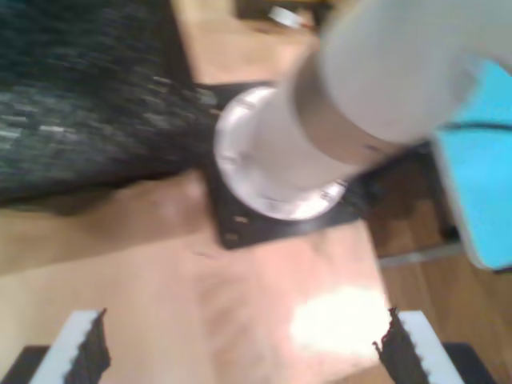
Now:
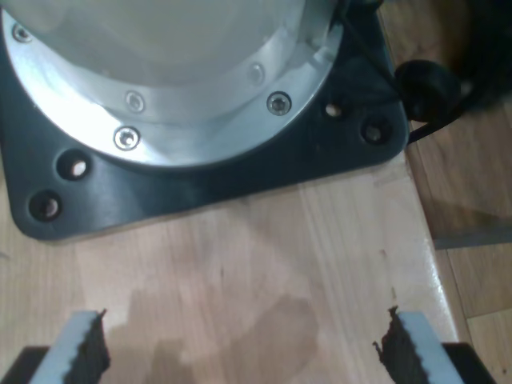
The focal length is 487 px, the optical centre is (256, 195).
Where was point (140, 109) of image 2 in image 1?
[278, 196]
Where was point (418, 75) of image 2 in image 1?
[367, 188]
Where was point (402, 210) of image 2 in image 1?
[363, 240]
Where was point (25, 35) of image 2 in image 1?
[228, 163]
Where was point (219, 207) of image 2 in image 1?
[297, 237]
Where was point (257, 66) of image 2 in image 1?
[322, 183]
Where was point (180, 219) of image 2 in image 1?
[283, 242]
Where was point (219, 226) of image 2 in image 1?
[298, 245]
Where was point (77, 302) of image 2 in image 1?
[245, 277]
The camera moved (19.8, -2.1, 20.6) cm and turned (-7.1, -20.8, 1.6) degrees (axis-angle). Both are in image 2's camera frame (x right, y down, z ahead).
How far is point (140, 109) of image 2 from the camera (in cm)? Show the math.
In image 1: (278, 196)
Lens distortion: small
With the camera's turn undone = (278, 196) rotated by (7.1, 20.8, -1.6) degrees = (467, 129)
Disparity in x = 467 - 140 = 327 px
Pixels from centre = 467 - 256 = 211 px
Depth = (focal length * move right - pixels from centre * move ahead) / disparity = (487 * 19.8 - 211 * 20.6) / 327 = (9642.6 - 4346.6) / 327 = 5296 / 327 = 16.2 cm
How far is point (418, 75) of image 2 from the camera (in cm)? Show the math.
In image 1: (367, 188)
Lens distortion: small
With the camera's turn undone = (367, 188) rotated by (7.1, 20.8, -1.6) degrees = (582, 114)
Disparity in x = 582 - 418 = 164 px
Pixels from centre = 582 - 256 = 326 px
Depth = (focal length * move right - pixels from centre * move ahead) / disparity = (487 * 19.8 - 326 * 20.6) / 164 = (9642.6 - 6715.6) / 164 = 2927 / 164 = 17.8 cm
